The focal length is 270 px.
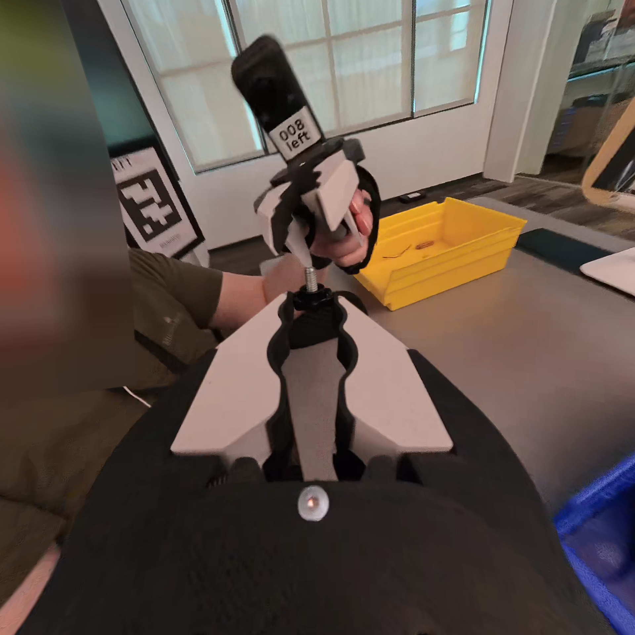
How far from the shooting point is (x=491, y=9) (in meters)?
2.37

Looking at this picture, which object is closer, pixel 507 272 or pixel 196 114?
pixel 507 272

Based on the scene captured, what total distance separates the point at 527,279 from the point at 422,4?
3.19 m

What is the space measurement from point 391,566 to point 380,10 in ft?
11.34

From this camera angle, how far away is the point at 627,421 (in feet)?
0.99

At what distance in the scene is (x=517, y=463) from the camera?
60mm

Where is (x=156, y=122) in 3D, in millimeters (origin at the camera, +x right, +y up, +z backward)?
(-1324, 1610, -2196)

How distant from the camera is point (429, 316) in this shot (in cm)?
49.1

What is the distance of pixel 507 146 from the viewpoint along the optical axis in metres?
2.83

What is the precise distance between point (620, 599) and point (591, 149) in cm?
398.9

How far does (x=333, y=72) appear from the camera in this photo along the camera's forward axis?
2.39 meters

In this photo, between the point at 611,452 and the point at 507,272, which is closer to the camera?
the point at 611,452

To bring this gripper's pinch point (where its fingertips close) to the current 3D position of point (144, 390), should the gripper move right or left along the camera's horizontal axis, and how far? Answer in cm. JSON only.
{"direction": "left", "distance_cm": 20.8}

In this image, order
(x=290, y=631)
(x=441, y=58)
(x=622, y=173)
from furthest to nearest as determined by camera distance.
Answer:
1. (x=441, y=58)
2. (x=622, y=173)
3. (x=290, y=631)

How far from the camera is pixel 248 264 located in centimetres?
253.5

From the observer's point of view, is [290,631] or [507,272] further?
[507,272]

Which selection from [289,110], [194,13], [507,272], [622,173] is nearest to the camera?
[289,110]

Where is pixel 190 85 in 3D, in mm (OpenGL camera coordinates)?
(-1045, 1902, -2184)

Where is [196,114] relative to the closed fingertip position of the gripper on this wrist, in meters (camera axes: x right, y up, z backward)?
(-1.037, 1.733, -2.143)

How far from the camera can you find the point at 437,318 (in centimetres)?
48.5

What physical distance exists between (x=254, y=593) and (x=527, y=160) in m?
4.14

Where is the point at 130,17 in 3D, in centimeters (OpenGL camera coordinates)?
(-134.0, 214.9, -190.6)

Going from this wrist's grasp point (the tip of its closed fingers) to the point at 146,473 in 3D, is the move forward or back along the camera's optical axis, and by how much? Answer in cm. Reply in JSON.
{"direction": "back", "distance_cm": 9.5}

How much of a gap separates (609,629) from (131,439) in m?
0.09

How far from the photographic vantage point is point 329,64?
2346 millimetres

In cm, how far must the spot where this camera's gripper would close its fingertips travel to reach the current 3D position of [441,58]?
361.4

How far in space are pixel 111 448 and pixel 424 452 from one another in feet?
1.07
